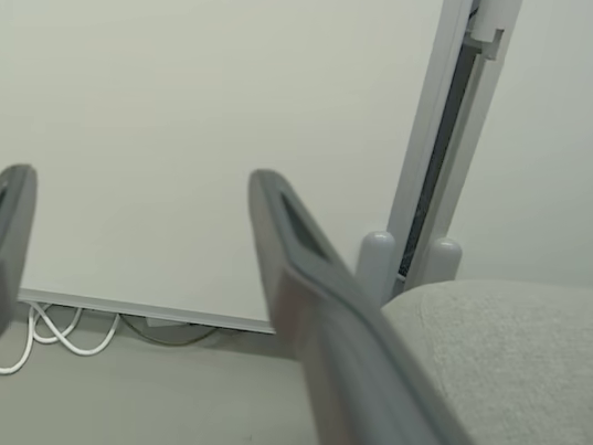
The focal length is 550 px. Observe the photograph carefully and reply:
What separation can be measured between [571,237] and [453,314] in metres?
0.40

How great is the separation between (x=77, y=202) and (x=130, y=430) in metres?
0.29

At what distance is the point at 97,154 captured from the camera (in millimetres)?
645

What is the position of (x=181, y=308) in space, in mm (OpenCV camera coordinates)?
(-161, 123, 769)

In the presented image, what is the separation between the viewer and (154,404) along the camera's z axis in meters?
0.72

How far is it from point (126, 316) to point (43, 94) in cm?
39.7

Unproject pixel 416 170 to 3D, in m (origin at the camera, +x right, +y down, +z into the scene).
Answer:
(0.139, -0.064, 0.704)

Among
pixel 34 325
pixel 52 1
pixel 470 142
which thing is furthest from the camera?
pixel 34 325

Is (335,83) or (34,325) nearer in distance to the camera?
(335,83)

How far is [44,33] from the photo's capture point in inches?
22.26

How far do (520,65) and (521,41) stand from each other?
0.088 feet

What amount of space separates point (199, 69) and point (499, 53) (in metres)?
0.33

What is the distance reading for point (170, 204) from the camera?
2.264 feet

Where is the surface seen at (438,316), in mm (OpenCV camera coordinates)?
(97, 66, 436)

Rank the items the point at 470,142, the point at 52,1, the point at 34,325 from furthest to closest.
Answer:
the point at 34,325 > the point at 470,142 > the point at 52,1

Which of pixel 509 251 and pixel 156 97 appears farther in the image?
pixel 509 251

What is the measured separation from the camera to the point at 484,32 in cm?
63.4

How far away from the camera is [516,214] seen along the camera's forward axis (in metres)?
0.74

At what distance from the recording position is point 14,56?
0.57 metres

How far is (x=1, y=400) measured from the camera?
26.01 inches

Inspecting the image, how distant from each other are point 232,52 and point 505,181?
0.36m

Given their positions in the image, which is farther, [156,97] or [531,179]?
[531,179]

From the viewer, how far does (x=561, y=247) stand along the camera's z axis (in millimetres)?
774
